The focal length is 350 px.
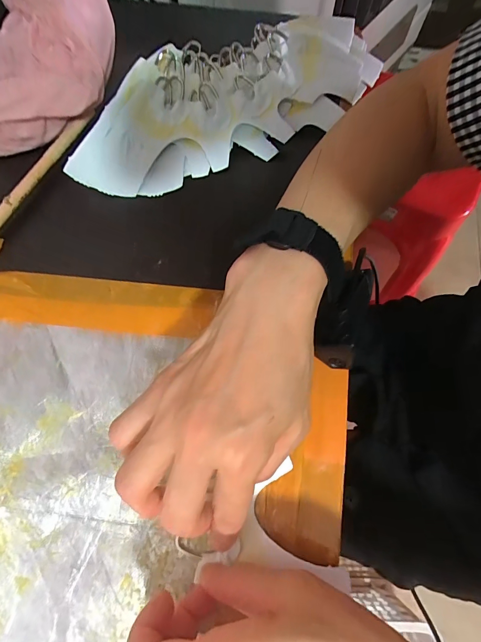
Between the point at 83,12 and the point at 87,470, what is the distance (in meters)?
0.387

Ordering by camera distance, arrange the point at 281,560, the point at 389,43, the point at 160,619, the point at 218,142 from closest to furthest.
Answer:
the point at 160,619, the point at 281,560, the point at 218,142, the point at 389,43

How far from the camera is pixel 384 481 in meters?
0.353

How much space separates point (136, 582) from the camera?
0.677ft

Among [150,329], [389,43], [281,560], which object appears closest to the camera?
[281,560]

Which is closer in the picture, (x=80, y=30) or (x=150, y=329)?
(x=150, y=329)

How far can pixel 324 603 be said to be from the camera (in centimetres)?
16.0

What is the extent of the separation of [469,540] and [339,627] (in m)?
0.249

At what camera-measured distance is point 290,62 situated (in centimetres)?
29.1

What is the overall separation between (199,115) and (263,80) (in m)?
0.061

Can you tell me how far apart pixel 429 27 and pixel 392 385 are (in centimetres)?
104.4

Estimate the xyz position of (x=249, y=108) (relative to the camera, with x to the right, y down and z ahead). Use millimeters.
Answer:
(7, -177, 291)

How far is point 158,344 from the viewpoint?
25.5cm

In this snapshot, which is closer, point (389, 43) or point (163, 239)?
point (163, 239)

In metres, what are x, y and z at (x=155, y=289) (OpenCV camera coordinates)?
(-0.066, -0.025, 0.273)

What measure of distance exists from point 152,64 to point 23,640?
407mm

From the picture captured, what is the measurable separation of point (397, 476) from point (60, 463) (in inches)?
12.12

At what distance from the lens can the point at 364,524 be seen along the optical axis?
350 mm

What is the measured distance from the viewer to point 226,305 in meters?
0.201

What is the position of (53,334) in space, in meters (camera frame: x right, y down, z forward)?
(-0.136, 0.010, 0.256)

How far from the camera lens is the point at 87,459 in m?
0.228

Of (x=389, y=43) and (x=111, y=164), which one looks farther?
(x=389, y=43)

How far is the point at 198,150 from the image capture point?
0.975ft
